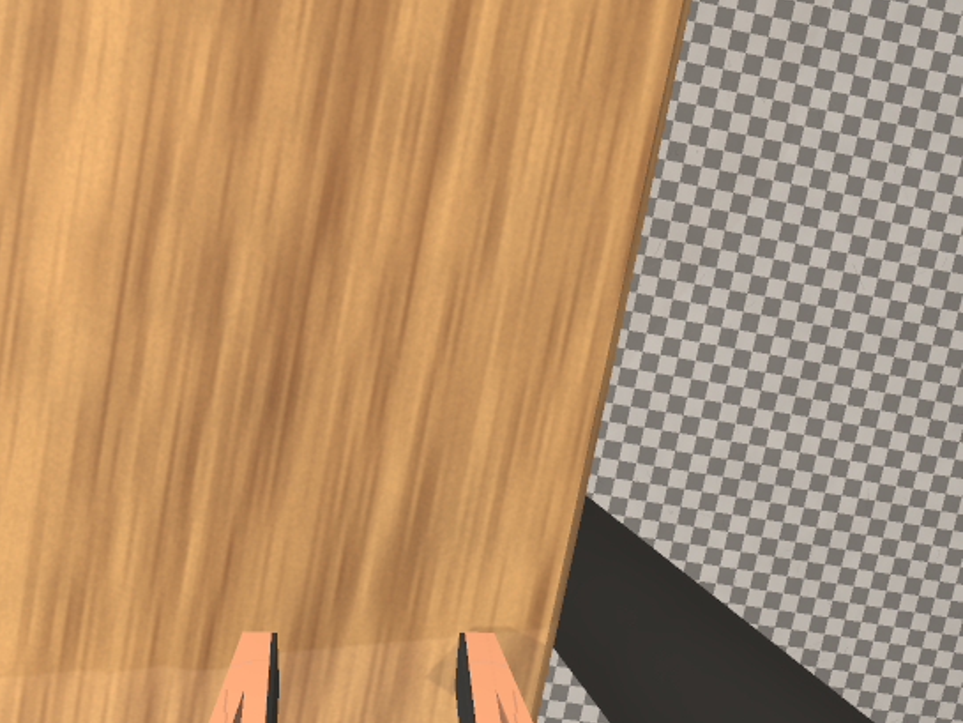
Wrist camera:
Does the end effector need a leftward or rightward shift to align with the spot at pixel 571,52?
right
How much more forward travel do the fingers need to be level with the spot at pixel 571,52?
around 56 millimeters
